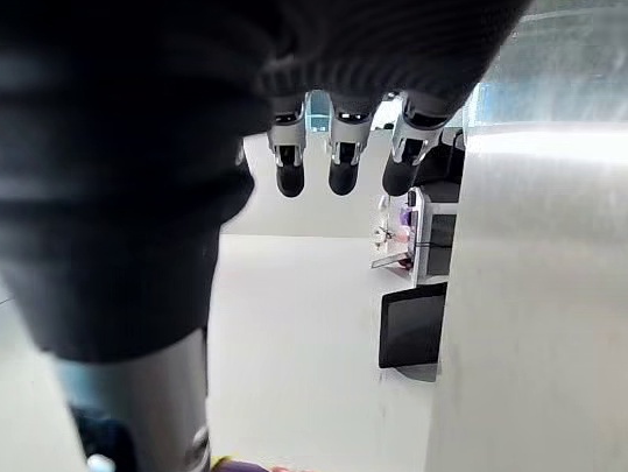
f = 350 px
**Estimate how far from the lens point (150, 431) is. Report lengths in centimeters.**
Estimated at 6.3 cm.

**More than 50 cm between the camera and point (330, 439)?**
Yes.

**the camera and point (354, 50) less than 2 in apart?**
No.

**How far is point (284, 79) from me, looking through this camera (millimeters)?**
76 mm from the camera.

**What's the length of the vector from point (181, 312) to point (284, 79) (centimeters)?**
My estimate is 5.2 cm.

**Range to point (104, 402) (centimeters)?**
Roughly 5.9 cm from the viewpoint.

